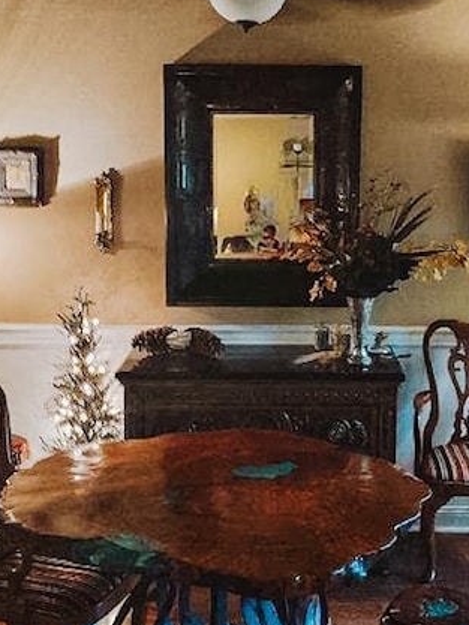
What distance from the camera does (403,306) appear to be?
169 inches

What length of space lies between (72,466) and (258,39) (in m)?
2.14

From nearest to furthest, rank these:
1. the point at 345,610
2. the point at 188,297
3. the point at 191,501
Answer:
the point at 191,501
the point at 345,610
the point at 188,297

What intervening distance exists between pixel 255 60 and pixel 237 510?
2303 millimetres

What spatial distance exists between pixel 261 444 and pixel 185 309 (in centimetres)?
133

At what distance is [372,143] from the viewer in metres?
4.16

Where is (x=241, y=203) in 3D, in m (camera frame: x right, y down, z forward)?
(0.03, -0.50, 4.20)

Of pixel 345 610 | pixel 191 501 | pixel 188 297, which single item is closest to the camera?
pixel 191 501

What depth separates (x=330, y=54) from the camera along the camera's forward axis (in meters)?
4.09

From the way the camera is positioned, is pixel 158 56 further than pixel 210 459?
Yes

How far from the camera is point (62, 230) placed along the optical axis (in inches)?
170

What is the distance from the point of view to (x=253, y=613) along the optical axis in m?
2.75

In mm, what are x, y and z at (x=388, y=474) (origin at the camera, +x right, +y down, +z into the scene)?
(472, 491, 2847)

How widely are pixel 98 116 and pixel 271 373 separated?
145cm

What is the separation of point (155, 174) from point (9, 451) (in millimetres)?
1426

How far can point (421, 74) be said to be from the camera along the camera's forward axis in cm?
409

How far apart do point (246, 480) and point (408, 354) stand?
1741mm

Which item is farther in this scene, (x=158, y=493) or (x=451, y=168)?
(x=451, y=168)

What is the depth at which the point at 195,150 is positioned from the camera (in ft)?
13.7

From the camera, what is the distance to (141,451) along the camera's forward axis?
3.11 meters

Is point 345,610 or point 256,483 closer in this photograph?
point 256,483

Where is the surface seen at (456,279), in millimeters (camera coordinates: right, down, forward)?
(1031, -153, 4247)

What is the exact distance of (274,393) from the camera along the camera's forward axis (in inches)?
151
